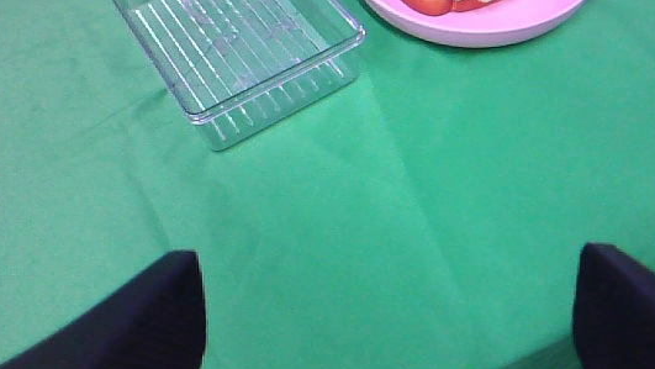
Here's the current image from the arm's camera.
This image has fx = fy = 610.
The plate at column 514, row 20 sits 40.0 centimetres from the gripper's fingertips.
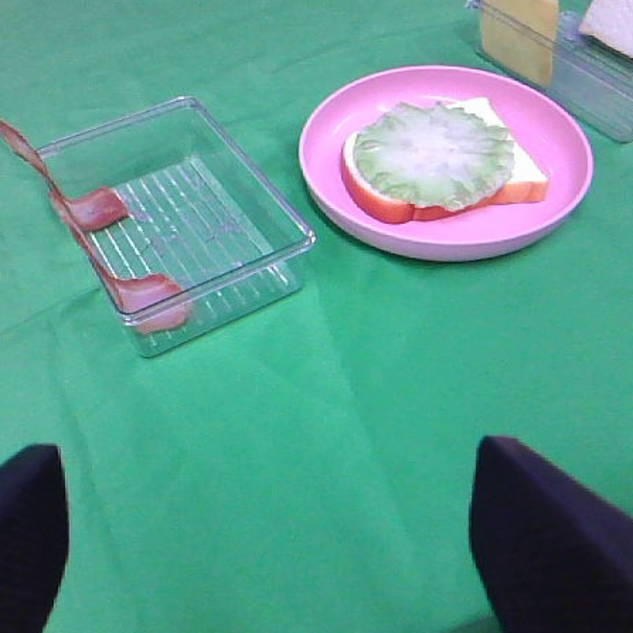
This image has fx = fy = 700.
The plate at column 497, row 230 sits 42.0 centimetres from the gripper's fingertips.
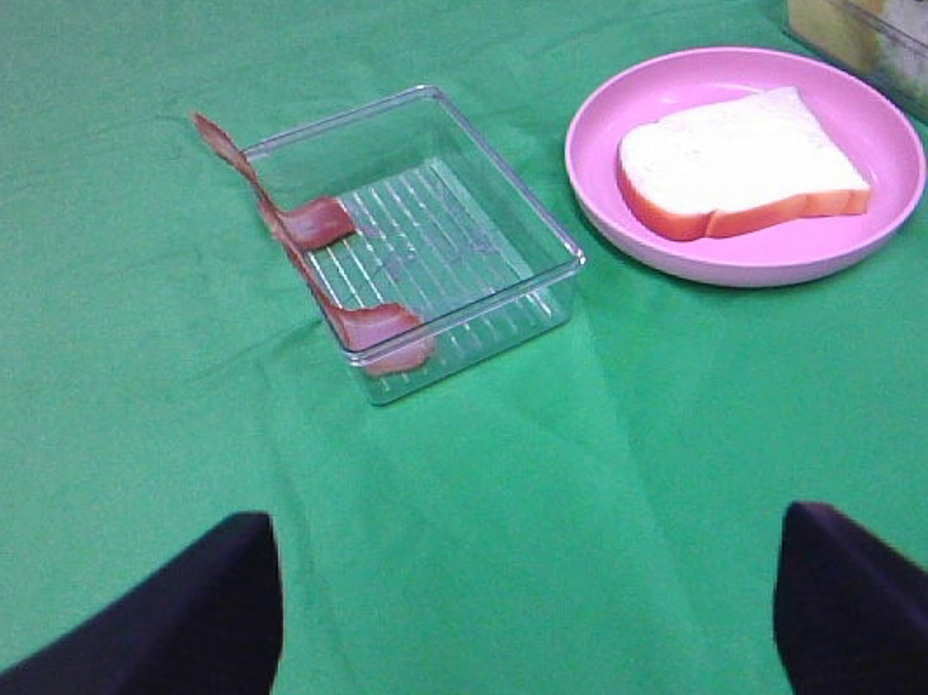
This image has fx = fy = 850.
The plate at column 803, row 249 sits 41.8 centimetres from the gripper's fingertips.
